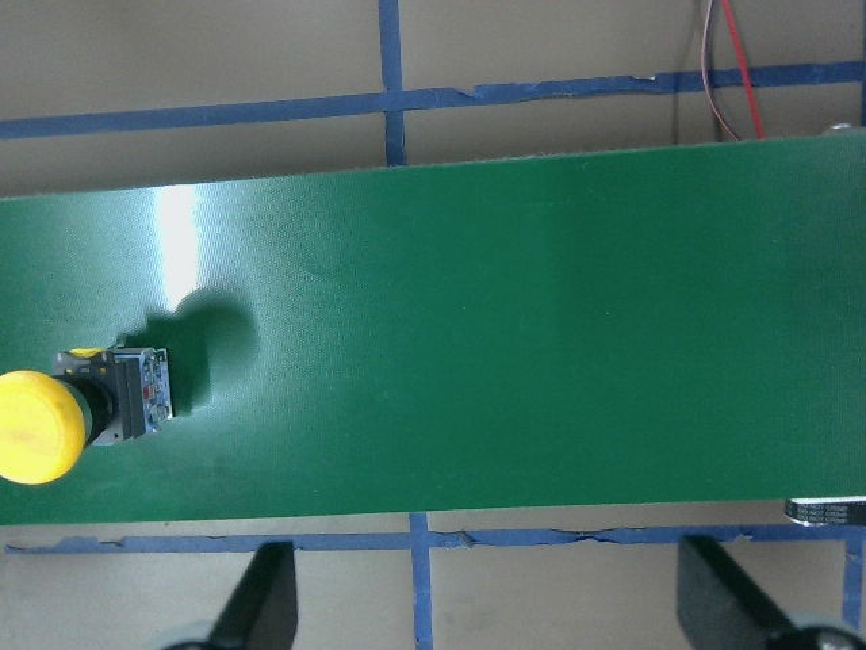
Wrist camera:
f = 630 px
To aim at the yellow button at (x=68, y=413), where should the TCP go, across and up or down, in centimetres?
left by 14.4 / up by 1.9

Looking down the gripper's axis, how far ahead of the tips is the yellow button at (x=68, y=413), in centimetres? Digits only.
6.7

